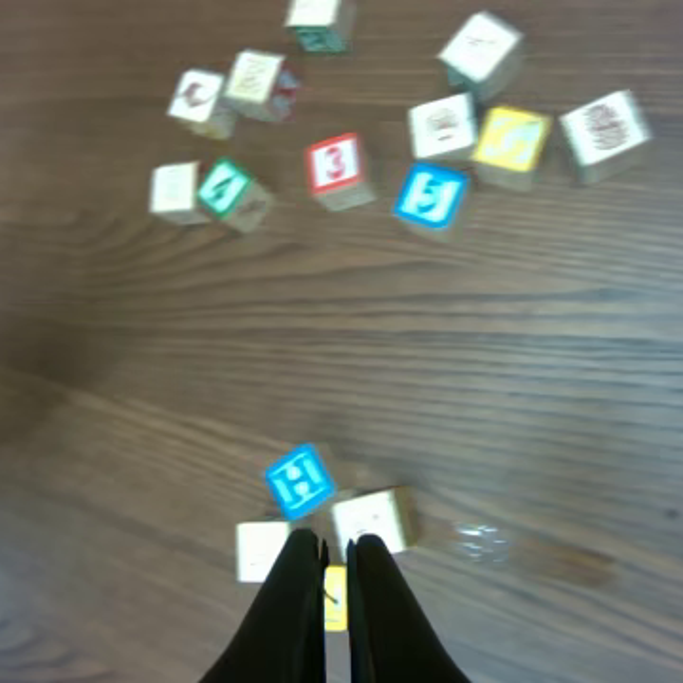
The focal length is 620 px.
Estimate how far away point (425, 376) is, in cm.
33.8
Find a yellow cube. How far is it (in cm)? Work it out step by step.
Pixel: (505, 158)
Edge pixels: (498, 184), (522, 110)
Size in pixels = √((522 − 498)² + (184 − 110)²) = 78 px
Physical size ≈ 3.8 cm
Distance from the camera = focal length × physical size / size in pixels = 620 × 3.8 / 78 = 30.2 cm
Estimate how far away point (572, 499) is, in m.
0.303
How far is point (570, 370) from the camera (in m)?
0.312
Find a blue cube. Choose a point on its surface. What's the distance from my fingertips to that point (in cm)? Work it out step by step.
Where the fingertips would meet: at (349, 565), depth ≈ 9.5 cm
Blue cube: at (300, 480), depth ≈ 32.2 cm
Ahead = object depth − fingertip depth = 32.2 − 9.5 = 22.7 cm
Right of the fingertips ≈ -2.6 cm
Down from the fingertips ≈ 3.9 cm
Distance = √(ahead² + right² + down²) = √(22.7² + (-2.6)² + 3.9²) = 23.2 cm
